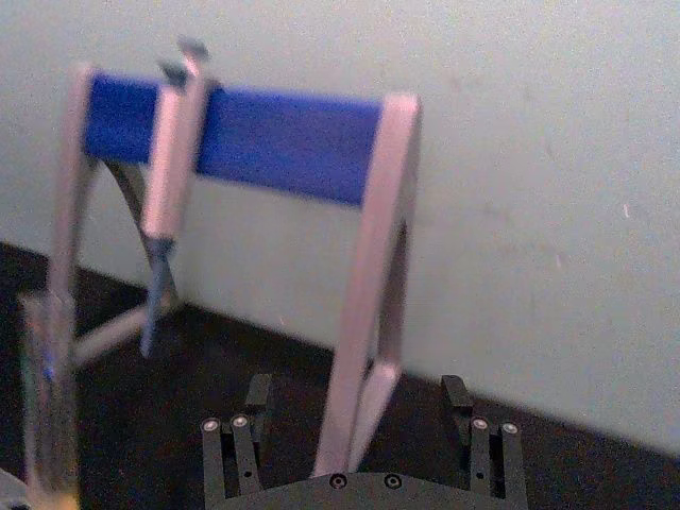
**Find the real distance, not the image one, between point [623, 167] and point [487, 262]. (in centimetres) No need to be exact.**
13 cm

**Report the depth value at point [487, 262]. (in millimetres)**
380 mm

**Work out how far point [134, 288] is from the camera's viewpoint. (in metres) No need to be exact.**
0.55 m

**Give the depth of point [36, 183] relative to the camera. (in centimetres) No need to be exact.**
58 cm

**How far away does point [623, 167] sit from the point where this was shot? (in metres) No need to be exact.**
0.32 m

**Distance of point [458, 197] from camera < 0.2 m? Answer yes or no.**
no

